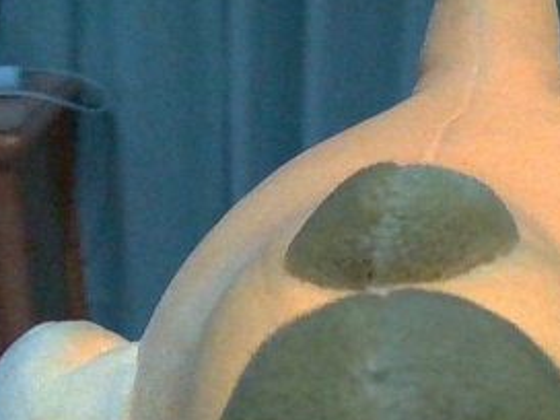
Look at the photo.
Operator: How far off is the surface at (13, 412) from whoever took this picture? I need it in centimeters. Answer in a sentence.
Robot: The camera is 14.7 cm from the surface at (13, 412).
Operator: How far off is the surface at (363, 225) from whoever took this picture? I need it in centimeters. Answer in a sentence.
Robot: The camera is 6.5 cm from the surface at (363, 225).
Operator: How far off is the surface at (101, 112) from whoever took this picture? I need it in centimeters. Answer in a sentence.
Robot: The camera is 117.5 cm from the surface at (101, 112).
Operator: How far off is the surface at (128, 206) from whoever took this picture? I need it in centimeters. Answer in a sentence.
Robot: The camera is 120.7 cm from the surface at (128, 206).
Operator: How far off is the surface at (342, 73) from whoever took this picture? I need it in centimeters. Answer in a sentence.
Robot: The camera is 108.1 cm from the surface at (342, 73).
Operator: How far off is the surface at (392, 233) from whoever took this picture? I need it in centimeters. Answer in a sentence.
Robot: The camera is 6.3 cm from the surface at (392, 233).
